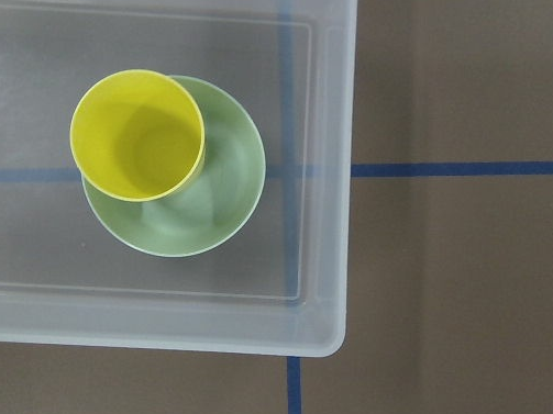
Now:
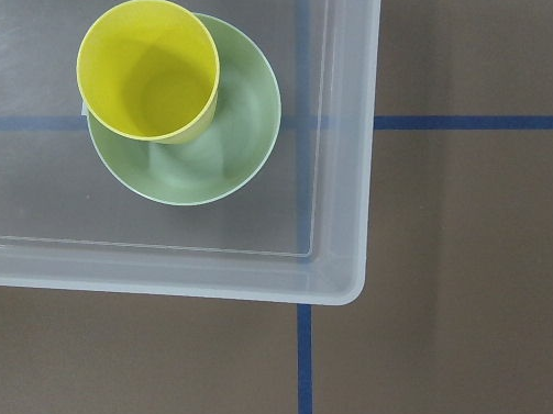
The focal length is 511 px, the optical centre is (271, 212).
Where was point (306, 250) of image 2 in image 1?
[294, 293]
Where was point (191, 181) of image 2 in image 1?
[182, 230]
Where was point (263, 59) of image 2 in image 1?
[247, 117]
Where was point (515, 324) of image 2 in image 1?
[495, 362]
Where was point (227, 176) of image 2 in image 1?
[217, 224]
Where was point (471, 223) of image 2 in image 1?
[450, 265]
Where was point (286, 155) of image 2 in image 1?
[273, 202]
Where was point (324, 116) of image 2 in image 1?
[309, 165]
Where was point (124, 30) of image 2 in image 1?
[116, 95]
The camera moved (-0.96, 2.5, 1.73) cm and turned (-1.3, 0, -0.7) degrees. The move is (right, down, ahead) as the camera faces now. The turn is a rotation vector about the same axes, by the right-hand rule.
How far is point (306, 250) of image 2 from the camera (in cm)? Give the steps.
Match in image 1: (294, 293)
Lens distortion: small
Corrected for the turn = (294, 293) rotated by (1.3, 0, 0.7) degrees = (293, 281)
Parallax in y = 281 - 250 = 31 px
Pixels from centre = 281 - 212 = 69 px
Depth = (focal length * move down - pixels from centre * move ahead) / parallax = (511 * 2.5 - 69 * 1.73) / 31 = (1277.5 - 119.37) / 31 = 1158.13 / 31 = 37.4 cm
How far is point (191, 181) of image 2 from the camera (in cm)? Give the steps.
Match in image 1: (182, 230)
Lens distortion: small
Corrected for the turn = (182, 230) rotated by (1.3, 0, 0.7) degrees = (182, 217)
Parallax in y = 217 - 181 = 36 px
Pixels from centre = 217 - 212 = 5 px
Depth = (focal length * move down - pixels from centre * move ahead) / parallax = (511 * 2.5 - 5 * 1.73) / 36 = (1277.5 - 8.65) / 36 = 1268.85 / 36 = 35.2 cm
